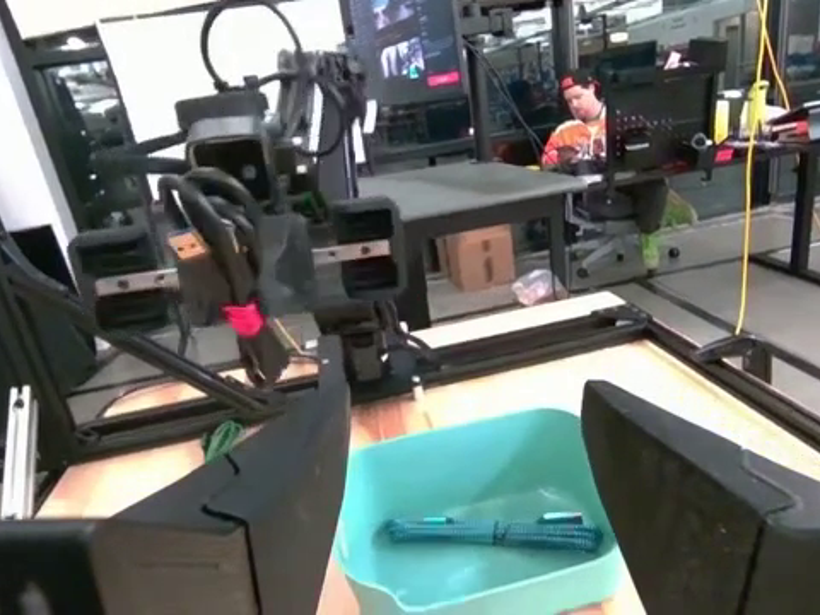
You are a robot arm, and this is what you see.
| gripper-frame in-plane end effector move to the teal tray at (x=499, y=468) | Right by 0.057 metres, then down by 0.246 metres |
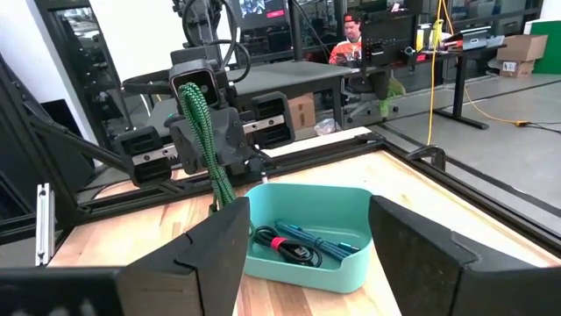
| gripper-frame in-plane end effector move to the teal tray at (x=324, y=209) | Right by 0.051 metres, then down by 0.185 metres |
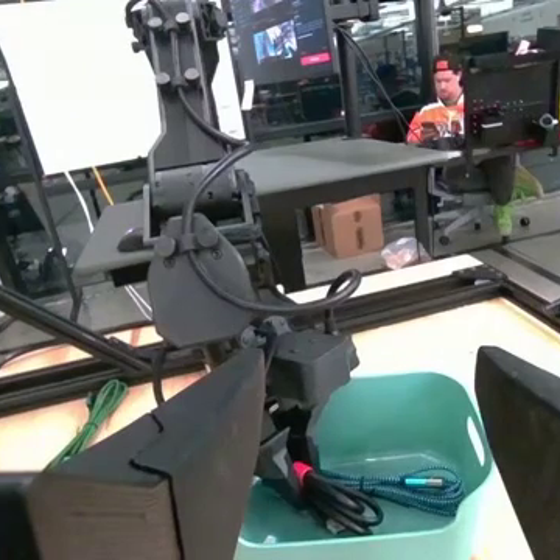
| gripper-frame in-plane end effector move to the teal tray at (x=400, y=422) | Right by 0.051 metres, then down by 0.216 metres |
